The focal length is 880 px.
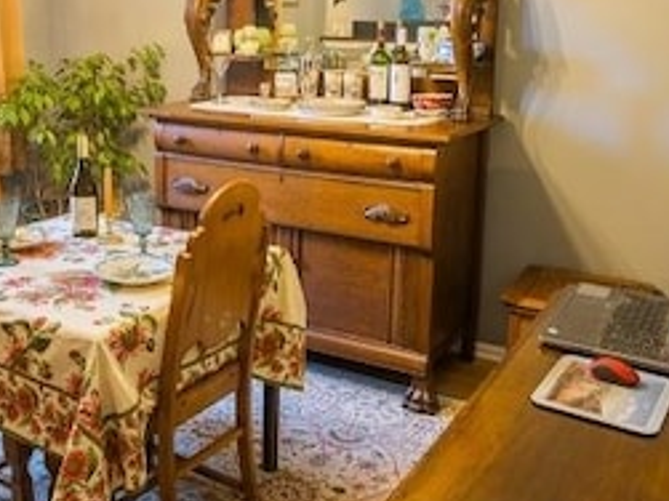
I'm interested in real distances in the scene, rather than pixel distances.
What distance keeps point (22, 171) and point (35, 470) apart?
1913mm

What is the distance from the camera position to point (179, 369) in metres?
2.05

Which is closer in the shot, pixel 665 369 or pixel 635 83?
pixel 665 369

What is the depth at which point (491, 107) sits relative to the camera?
3.43 metres

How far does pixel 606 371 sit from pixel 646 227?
185 centimetres

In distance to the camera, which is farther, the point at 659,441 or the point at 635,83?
the point at 635,83

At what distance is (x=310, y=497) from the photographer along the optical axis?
2641 mm

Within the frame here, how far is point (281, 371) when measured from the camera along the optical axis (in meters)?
2.56

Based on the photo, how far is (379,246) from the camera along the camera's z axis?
318 cm

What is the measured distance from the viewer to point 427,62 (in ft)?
11.4

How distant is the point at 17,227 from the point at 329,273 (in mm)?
1270

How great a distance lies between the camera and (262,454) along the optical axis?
276 centimetres

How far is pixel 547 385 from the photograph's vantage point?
1.57 m

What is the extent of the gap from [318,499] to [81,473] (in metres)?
0.95

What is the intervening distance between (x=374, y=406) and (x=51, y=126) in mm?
1912

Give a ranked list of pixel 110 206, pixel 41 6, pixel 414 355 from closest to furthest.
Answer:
1. pixel 110 206
2. pixel 414 355
3. pixel 41 6

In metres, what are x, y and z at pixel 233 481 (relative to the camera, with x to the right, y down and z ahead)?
(-0.30, 0.64, 2.52)

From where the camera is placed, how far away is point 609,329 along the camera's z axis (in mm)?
1802

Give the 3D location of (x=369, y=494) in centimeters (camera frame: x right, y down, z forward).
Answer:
(8, 70, 269)

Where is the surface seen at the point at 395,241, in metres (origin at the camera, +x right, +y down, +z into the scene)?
(0.20, -0.04, 3.11)

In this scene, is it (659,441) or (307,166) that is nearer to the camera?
(659,441)

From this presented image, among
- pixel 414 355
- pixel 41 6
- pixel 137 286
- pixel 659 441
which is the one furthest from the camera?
pixel 41 6

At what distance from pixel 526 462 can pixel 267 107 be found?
94.7 inches
